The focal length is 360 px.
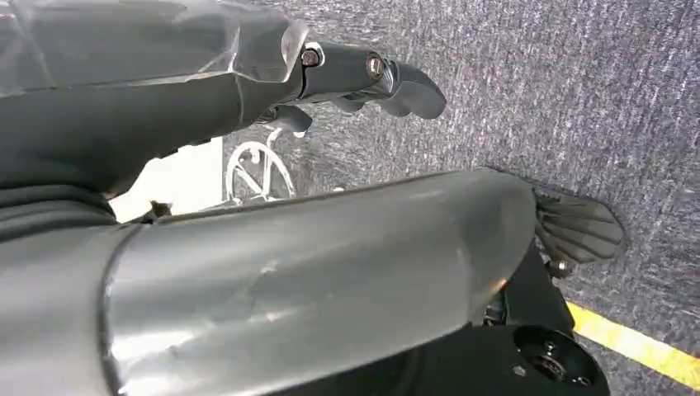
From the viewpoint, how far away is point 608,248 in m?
0.50

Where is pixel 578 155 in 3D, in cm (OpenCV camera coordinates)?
(32.4, -6.5, 51.2)

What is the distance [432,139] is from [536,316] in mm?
448

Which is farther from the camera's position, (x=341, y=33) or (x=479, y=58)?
(x=341, y=33)

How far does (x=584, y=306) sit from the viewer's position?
54.9 centimetres

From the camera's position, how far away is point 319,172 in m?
0.87

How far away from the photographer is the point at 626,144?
47.3cm

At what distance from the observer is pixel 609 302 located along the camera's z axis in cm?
52.6

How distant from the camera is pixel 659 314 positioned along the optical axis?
489mm

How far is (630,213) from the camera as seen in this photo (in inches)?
19.12

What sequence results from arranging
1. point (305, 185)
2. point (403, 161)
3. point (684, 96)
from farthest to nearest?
point (305, 185)
point (403, 161)
point (684, 96)

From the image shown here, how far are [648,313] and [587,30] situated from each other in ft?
1.33

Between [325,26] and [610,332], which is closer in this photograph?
[610,332]

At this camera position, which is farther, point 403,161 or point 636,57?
point 403,161

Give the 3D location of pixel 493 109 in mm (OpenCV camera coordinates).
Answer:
(224, -148, 576)

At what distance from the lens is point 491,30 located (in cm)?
55.3

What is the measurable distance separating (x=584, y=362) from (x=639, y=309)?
39.5 cm

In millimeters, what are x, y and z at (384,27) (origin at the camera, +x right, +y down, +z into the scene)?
(54, -329, 672)

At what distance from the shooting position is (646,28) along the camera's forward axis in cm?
43.7

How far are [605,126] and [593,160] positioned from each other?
0.159 ft

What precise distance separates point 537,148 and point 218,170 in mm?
870

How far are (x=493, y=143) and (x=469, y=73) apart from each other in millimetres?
124

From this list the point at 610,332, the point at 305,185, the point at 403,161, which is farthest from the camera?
the point at 305,185
